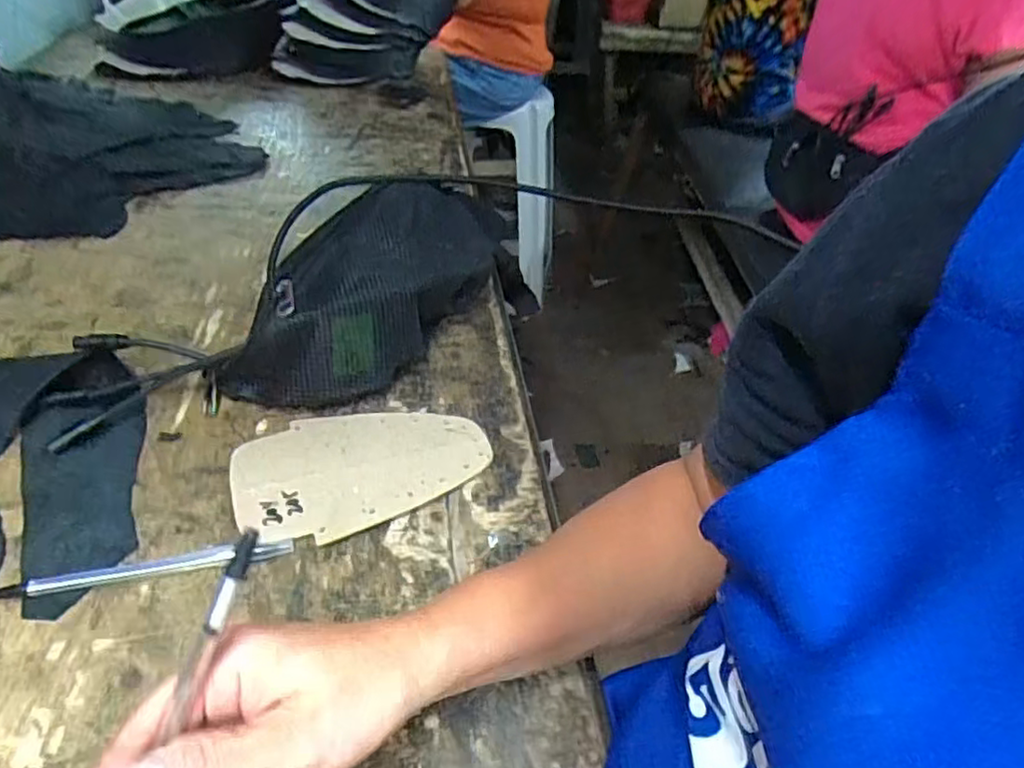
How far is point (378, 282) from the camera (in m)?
0.471
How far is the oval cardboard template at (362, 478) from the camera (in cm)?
44.1
